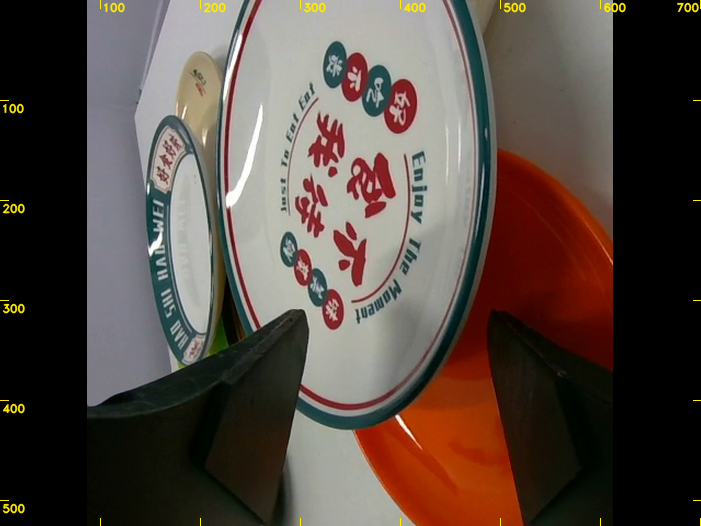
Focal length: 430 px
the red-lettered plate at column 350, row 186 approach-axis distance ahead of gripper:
62 mm
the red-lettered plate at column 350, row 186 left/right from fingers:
Left: 20 mm
